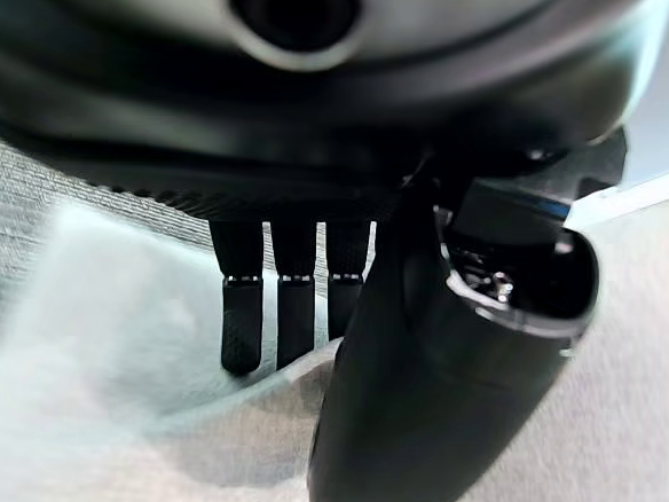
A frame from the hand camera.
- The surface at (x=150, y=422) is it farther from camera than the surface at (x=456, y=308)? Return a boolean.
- True
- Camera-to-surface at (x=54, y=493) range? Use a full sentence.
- The distance from the camera to the surface at (x=54, y=493) is 4.7 in.
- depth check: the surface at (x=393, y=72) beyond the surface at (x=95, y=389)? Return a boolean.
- False
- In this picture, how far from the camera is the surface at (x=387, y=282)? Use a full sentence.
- The z-distance from the camera to the surface at (x=387, y=282) is 2.9 in.
